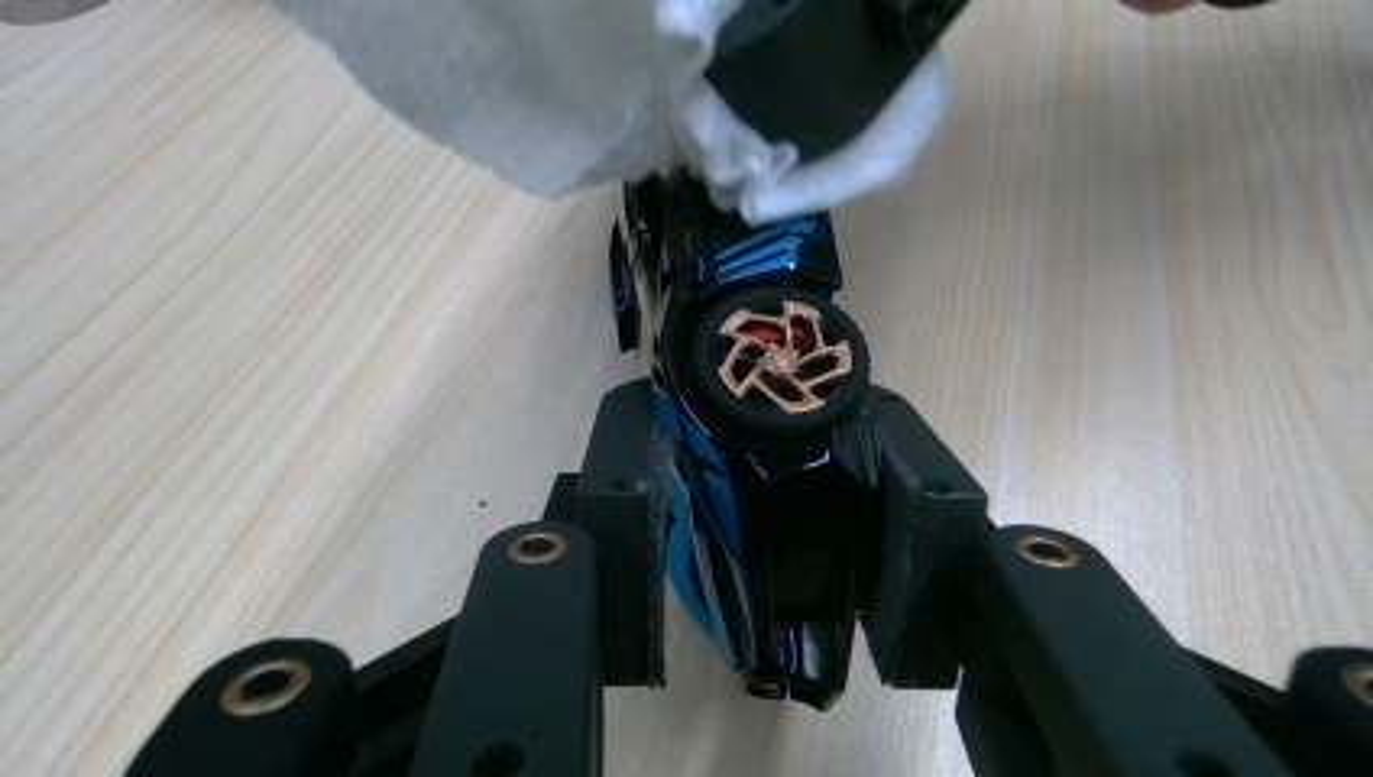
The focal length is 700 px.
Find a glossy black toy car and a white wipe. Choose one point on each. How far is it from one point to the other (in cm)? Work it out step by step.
Glossy black toy car: pixel (746, 338), depth: about 7.9 cm
White wipe: pixel (555, 89), depth: about 8.0 cm
Difference across the image: about 3.6 cm
Depth difference = 8.0 - 7.9 = 0.1 cm
Distance = sqrt(difference across the image^2 + depth difference^2) = sqrt(3.6^2 + 0.1^2) = 3.6 cm
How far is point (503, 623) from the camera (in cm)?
5.9
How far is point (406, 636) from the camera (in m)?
0.134
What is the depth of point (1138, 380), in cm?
16.1
